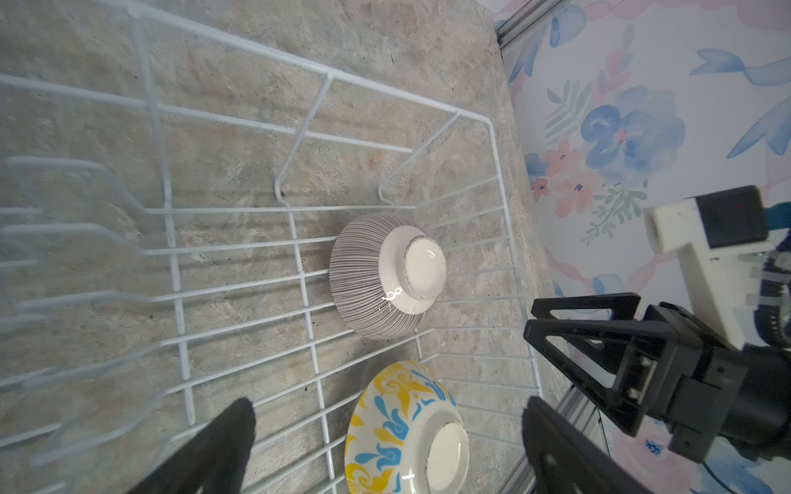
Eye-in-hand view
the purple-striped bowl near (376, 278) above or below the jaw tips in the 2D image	above
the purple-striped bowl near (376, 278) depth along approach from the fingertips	120 mm
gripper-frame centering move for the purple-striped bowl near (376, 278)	left by 8 mm, down by 23 mm
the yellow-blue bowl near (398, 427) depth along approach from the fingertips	69 mm
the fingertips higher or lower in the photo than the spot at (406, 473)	higher
